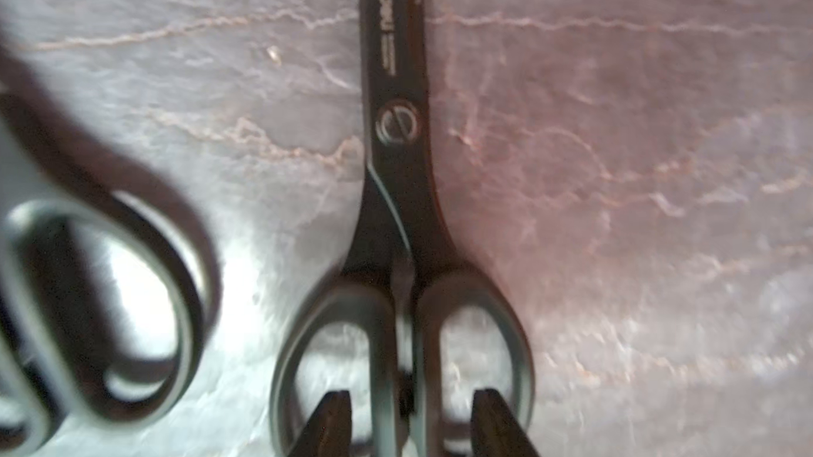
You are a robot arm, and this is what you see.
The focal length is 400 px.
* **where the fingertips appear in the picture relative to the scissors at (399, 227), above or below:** Below
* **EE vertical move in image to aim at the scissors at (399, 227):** Up
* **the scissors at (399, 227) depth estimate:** 4 inches
